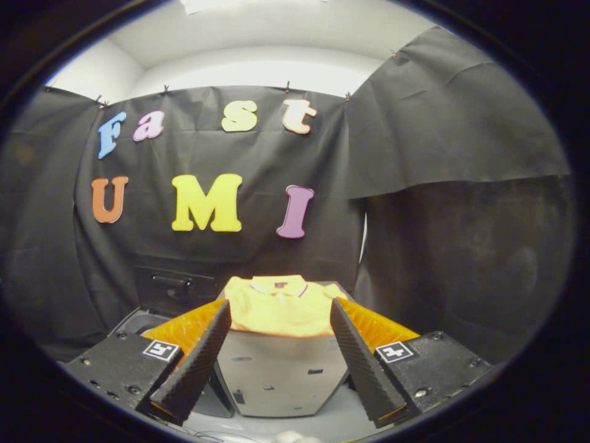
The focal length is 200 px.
From the camera's viewpoint, the closer of the black cloth wall located at [440, 154] and the spot at pixel [272, 197] is the black cloth wall located at [440, 154].
Along the camera's viewing axis, the spot at pixel [300, 279] is 581 millimeters out.
In this image, the depth of the spot at pixel [442, 198] is roughly 466 millimeters.
